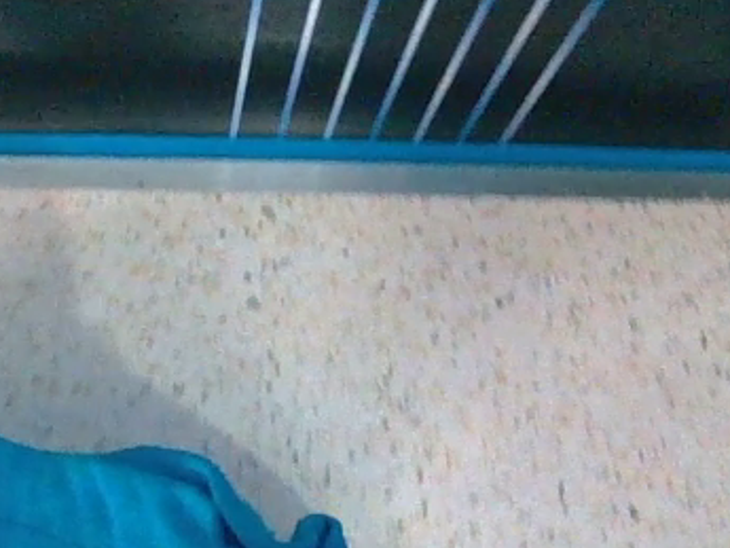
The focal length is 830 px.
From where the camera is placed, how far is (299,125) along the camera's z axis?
32.0 centimetres

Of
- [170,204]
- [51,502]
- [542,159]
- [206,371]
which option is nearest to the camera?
[51,502]

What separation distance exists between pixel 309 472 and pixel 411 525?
0.036 metres

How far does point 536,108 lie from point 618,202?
0.049 meters

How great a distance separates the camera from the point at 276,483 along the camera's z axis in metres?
0.255

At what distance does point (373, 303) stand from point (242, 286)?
4.6 cm

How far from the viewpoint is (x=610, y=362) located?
30.5cm

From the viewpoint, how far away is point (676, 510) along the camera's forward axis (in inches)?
11.31

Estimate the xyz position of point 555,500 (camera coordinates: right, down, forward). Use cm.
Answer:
(6.3, 7.5, 27.7)

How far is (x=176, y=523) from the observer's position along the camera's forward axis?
0.222 m

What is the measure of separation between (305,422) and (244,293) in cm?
4.9

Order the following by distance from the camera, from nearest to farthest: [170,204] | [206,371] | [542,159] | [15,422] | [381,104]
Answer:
[15,422] < [206,371] < [170,204] < [381,104] < [542,159]

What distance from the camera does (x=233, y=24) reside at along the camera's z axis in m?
0.269

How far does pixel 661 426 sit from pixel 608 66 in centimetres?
13.0

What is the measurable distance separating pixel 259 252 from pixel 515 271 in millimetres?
95

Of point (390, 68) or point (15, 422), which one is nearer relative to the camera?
point (15, 422)

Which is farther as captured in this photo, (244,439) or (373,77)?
(373,77)

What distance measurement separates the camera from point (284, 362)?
0.273m

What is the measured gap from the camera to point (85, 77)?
0.281 m

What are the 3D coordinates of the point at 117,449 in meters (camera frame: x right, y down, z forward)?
(-0.076, 0.054, 0.245)

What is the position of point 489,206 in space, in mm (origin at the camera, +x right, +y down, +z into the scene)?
(46, -25, 322)

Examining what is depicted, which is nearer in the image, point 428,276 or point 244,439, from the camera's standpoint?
point 244,439

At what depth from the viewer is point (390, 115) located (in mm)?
323
